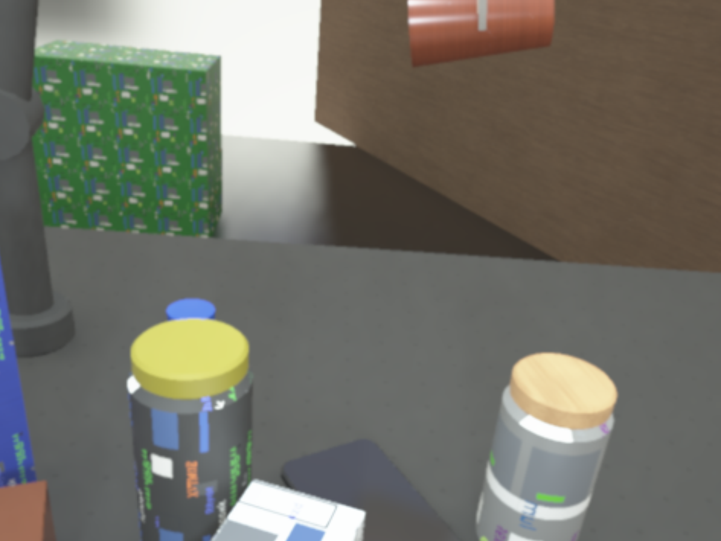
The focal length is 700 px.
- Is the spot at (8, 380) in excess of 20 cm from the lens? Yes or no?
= Yes
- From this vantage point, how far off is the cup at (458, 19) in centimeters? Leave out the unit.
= 55.3
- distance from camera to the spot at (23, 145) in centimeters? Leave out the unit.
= 52.9
